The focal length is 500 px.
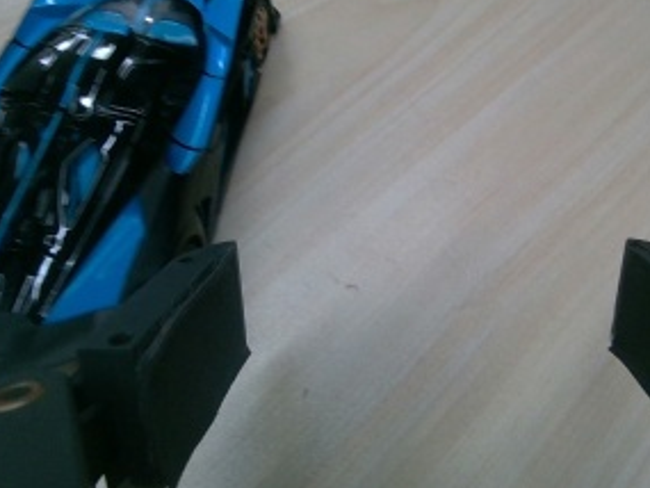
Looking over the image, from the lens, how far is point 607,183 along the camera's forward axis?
0.523 ft

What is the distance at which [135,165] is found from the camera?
5.11 inches

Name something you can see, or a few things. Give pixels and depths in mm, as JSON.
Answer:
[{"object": "car", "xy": [78, 135], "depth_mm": 129}]

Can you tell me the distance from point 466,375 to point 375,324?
29 mm

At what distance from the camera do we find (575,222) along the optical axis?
0.503ft

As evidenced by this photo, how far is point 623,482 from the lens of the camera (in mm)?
122

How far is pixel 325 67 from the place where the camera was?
0.180 meters

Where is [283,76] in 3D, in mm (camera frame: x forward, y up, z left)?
(178, 60, 14)

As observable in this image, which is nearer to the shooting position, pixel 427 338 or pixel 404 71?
pixel 427 338

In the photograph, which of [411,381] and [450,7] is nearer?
[411,381]

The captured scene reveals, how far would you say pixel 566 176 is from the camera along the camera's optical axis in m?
0.161

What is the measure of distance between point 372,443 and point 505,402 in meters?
0.038

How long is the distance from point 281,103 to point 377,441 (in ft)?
0.370

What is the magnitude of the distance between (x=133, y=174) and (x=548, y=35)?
163 mm

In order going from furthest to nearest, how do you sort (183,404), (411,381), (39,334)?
(411,381) → (39,334) → (183,404)

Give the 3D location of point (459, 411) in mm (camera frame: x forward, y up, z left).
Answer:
(131, -45, -36)

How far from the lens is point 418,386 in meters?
0.134

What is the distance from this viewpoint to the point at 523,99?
17.4 cm
